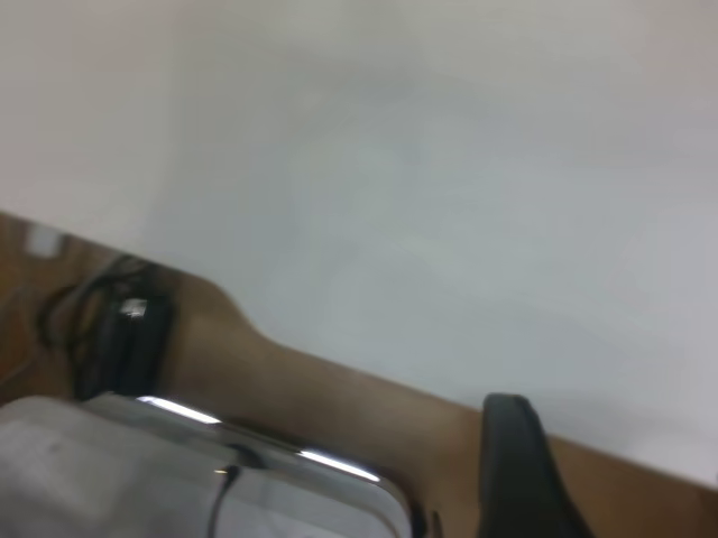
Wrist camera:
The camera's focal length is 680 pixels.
**How far from the camera would you say pixel (x=311, y=154) is? Measure in cm.**
45.2 centimeters.

**How far from the camera would you say pixel (x=624, y=147) is? Measure in cm.**
42.7 centimeters.

**How far from the camera would you say pixel (x=596, y=429) is? Measure in cm.**
40.4 centimeters.

**How far from the camera would you say pixel (x=137, y=286) is? Measure in cm.**
144.2 centimeters.

**How far from the camera would you say pixel (x=150, y=492) is? Measure in cm.**
74.9 centimeters.

**How far from the camera would you say pixel (x=329, y=140) is? Measure in cm.**
45.2 centimeters.

**How far are pixel (x=150, y=492) and pixel (x=329, y=140) from each other? Measure in cm.**
48.7 centimeters.

**Find the real distance, not the image one, between pixel (x=137, y=286) and pixel (x=596, y=429). Measure in cm.**
119.8 centimeters.

